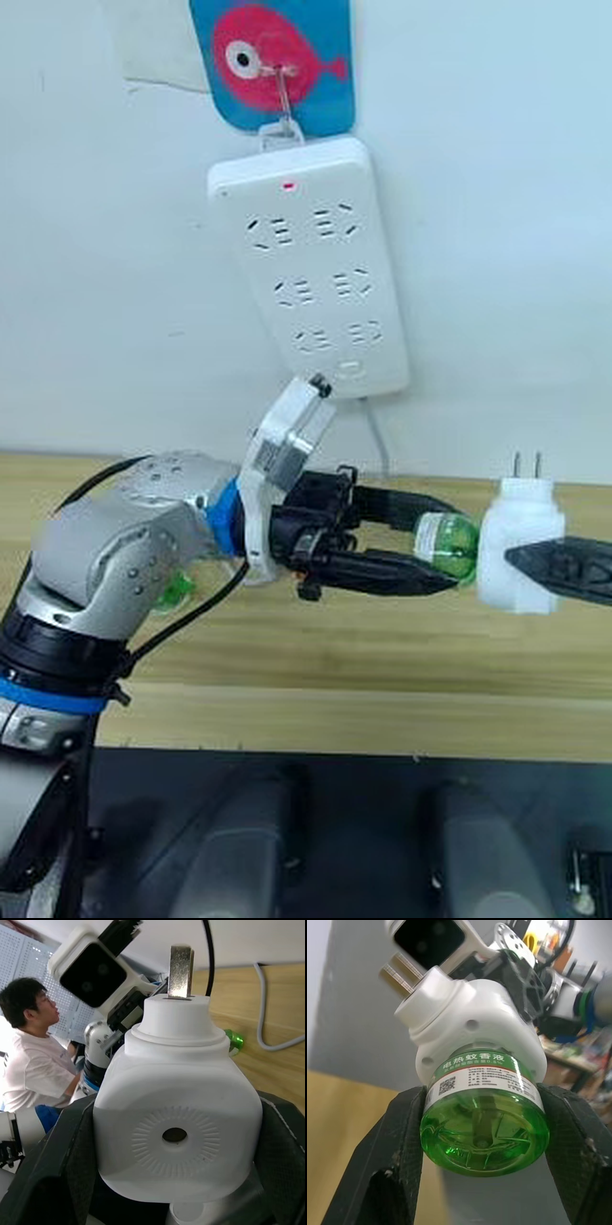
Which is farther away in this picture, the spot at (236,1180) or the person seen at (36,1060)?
person seen at (36,1060)
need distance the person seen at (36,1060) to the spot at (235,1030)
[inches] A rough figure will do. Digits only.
32
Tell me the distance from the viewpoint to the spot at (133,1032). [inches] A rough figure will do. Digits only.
3
